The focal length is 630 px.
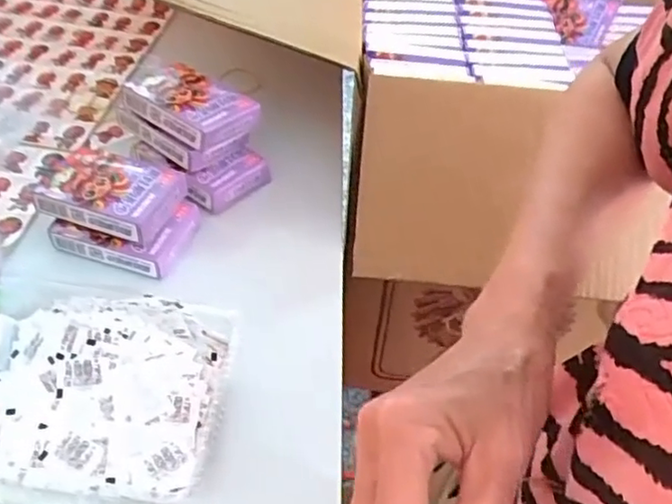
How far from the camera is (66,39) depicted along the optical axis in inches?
26.34

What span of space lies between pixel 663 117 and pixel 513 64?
30.6 cm

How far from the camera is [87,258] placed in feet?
1.550

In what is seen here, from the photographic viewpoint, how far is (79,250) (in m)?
0.471

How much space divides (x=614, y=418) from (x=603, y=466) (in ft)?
0.068

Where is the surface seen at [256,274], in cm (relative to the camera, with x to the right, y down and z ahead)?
(-6.4, 1.8, 51.1)

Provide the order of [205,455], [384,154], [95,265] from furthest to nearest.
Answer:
[384,154], [95,265], [205,455]

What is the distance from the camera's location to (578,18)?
2.441ft

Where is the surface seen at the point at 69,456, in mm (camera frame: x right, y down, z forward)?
(-155, 119, 368)

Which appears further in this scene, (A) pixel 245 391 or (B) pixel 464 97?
(B) pixel 464 97

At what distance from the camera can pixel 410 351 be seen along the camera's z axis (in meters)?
0.813

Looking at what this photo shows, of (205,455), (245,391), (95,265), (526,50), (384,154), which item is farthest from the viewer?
(526,50)

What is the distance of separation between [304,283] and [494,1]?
0.386 meters

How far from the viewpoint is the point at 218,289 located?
1.621 ft

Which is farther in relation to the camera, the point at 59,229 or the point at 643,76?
the point at 59,229

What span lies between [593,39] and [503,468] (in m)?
0.666

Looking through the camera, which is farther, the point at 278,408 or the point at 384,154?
the point at 384,154

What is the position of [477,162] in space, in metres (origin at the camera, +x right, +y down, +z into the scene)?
(0.119, -0.075, 0.528)

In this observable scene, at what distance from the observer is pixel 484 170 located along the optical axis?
20.70 inches

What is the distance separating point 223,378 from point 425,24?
1.348 feet

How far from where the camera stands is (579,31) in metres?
0.759

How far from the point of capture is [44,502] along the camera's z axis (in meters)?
0.354

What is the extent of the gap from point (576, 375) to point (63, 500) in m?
0.296
